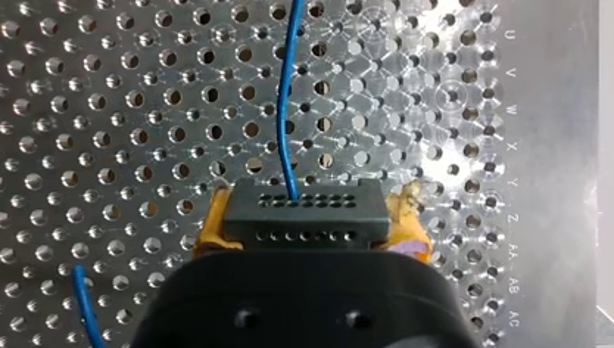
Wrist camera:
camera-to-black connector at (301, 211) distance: 11 centimetres
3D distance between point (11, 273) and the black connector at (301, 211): 22 centimetres
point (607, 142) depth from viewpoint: 25 centimetres
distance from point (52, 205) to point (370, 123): 18 centimetres
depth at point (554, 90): 24 centimetres
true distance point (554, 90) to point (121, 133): 24 centimetres
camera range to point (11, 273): 25 centimetres
